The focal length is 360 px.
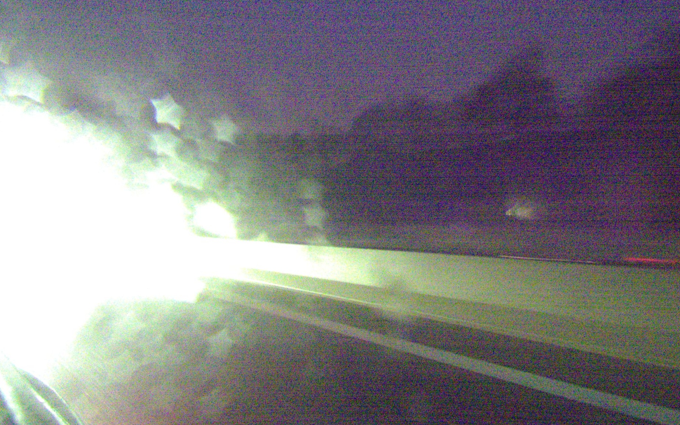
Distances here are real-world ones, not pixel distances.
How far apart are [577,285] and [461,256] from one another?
1377mm

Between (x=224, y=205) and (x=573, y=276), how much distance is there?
62.6 m

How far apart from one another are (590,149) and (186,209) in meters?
61.0

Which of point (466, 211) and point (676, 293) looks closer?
point (676, 293)

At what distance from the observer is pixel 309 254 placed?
7155 millimetres

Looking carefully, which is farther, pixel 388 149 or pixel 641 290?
pixel 388 149

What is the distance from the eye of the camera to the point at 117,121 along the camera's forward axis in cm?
129

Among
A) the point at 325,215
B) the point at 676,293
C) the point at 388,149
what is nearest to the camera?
the point at 676,293

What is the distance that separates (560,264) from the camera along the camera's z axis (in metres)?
4.30

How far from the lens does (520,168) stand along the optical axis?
35833 millimetres

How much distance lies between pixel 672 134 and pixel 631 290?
1484 inches

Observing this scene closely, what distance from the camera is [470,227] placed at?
2915 centimetres

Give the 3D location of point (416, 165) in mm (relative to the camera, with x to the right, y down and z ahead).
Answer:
(9913, -5895, 47294)

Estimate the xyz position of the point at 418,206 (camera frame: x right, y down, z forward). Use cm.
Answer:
(768, -60, 3578)

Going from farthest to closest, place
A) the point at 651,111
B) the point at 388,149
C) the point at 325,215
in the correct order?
1. the point at 388,149
2. the point at 325,215
3. the point at 651,111

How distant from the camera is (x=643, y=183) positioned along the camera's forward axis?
24993 mm

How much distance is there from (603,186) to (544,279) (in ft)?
91.7

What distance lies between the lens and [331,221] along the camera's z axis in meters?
42.3

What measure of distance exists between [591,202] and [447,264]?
2684 centimetres

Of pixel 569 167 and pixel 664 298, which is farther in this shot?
pixel 569 167

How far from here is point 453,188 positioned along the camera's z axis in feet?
110

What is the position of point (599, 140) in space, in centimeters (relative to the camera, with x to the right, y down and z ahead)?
(2438, -651, 3453)

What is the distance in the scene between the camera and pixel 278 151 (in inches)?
2248
